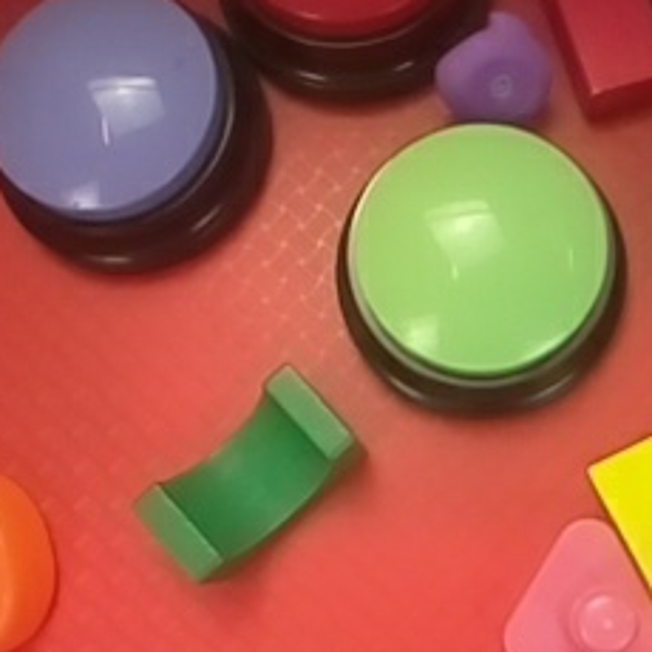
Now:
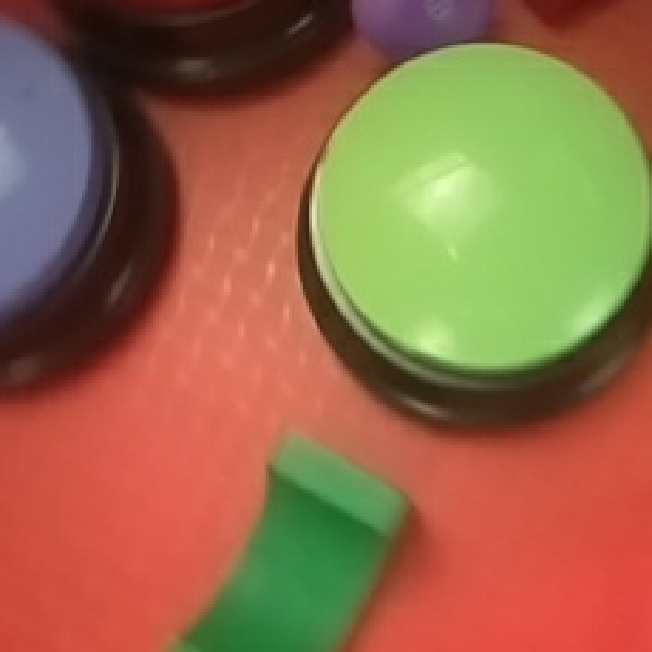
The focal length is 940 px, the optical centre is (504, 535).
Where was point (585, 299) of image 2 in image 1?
[539, 339]
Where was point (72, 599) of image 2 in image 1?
[96, 438]
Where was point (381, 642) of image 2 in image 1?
[309, 542]
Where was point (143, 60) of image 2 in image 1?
[273, 60]
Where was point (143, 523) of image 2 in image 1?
[165, 398]
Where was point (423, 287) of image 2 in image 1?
[417, 293]
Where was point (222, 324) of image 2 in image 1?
[271, 271]
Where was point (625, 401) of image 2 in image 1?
[549, 423]
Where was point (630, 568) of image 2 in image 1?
[511, 548]
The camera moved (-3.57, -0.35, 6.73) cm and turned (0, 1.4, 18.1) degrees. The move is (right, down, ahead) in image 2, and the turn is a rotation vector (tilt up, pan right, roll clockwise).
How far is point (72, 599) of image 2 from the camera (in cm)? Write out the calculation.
Same point in image 1: (96, 438)
Lens distortion: too large to triangulate
Depth: about 23.4 cm
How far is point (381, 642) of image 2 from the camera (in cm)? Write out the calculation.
Same point in image 1: (309, 542)
Lens distortion: small
With the camera's turn undone = (309, 542) rotated by (0, -1.4, -18.1) degrees = (297, 606)
Parallax in x = 297 - 381 = -84 px
Pixels from centre = 297 - 504 = -207 px
Depth = (focal length * move right - pixels from centre * move ahead) / parallax = (940 * (-3.57) - (-207) * 6.73) / (-84) = (-3355.8 - (-1393.11)) / (-84) = -1962.69 / (-84) = 23.4 cm
